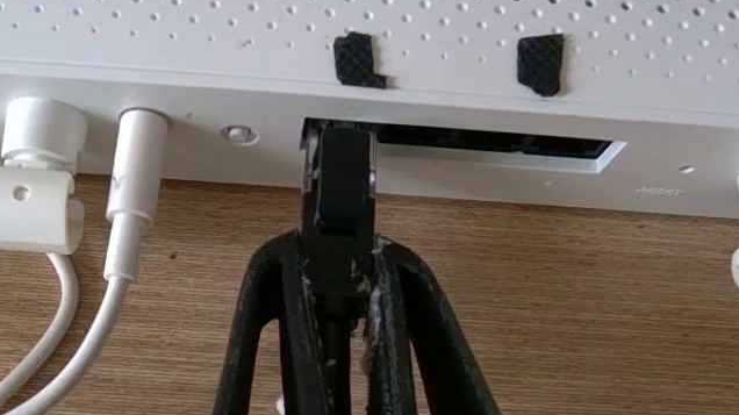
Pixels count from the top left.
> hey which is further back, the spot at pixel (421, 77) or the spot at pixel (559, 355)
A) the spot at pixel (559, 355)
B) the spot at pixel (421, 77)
A
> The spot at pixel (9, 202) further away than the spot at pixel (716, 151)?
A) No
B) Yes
A
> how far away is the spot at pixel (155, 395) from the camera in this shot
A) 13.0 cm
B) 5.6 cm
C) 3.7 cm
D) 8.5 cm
A
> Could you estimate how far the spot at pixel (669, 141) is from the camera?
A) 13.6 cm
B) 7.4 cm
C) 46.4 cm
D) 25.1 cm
A
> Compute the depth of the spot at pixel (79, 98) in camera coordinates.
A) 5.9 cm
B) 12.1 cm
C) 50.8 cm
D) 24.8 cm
B
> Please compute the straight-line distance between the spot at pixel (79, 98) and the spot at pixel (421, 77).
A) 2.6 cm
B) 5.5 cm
B
